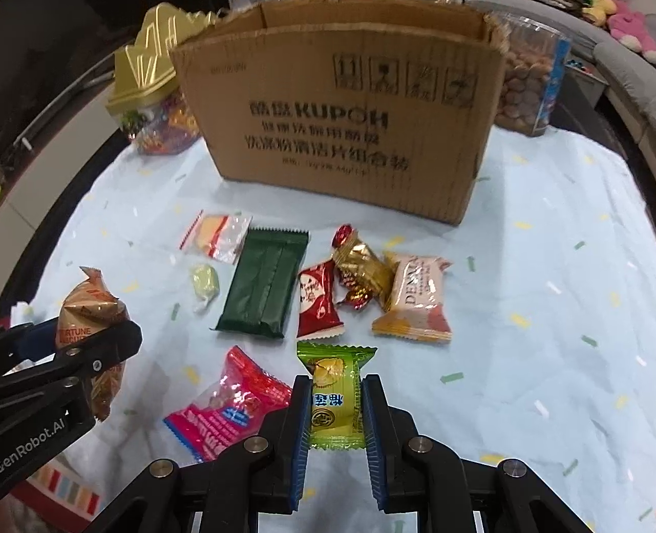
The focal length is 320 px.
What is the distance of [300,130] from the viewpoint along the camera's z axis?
0.21m

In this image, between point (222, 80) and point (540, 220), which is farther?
point (540, 220)

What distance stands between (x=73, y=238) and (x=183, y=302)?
0.23 m

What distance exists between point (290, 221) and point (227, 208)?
2.68 inches

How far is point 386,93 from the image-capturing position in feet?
0.54

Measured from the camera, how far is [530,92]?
25.8 cm

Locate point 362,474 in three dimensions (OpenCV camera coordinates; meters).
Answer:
(0.019, 0.119, 0.153)

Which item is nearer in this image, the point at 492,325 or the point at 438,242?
the point at 492,325

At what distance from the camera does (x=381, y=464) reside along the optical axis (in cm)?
6.6

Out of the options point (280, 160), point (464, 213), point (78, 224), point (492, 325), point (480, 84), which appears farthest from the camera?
point (78, 224)

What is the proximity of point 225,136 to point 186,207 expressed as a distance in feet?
0.29

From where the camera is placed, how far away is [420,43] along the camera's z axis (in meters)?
0.13

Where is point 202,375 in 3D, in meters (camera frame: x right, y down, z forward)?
(-0.088, 0.074, 0.198)

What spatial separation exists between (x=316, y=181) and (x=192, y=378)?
18.2 cm

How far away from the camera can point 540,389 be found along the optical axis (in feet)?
0.53

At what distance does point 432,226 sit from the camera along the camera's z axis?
0.791 feet

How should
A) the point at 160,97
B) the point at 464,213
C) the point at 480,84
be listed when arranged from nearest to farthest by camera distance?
the point at 480,84 < the point at 464,213 < the point at 160,97

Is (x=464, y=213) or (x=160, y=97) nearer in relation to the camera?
(x=464, y=213)

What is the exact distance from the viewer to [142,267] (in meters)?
0.26

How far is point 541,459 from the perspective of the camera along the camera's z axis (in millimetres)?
137

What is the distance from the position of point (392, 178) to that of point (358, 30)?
0.370 ft

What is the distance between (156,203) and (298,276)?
198 mm

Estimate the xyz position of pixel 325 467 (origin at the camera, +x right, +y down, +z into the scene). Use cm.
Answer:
(-0.2, 11.7, 15.8)
